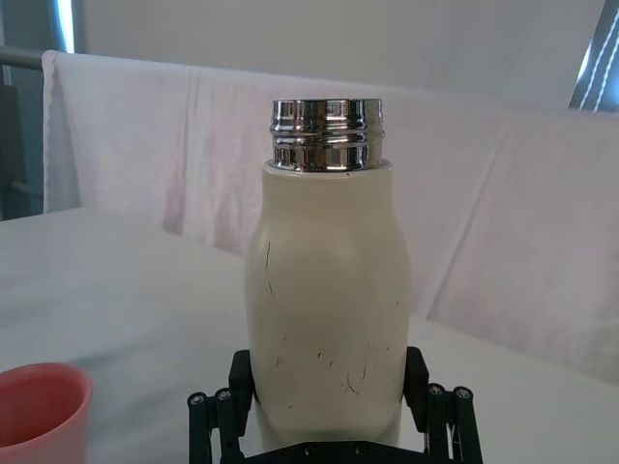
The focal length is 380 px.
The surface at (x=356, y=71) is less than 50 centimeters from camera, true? no
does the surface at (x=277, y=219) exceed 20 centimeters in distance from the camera no
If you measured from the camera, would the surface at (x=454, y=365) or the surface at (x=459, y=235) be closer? surface at (x=454, y=365)
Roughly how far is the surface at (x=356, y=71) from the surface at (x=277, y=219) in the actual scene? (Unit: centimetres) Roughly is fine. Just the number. 75
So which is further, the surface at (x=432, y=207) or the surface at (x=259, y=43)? surface at (x=259, y=43)
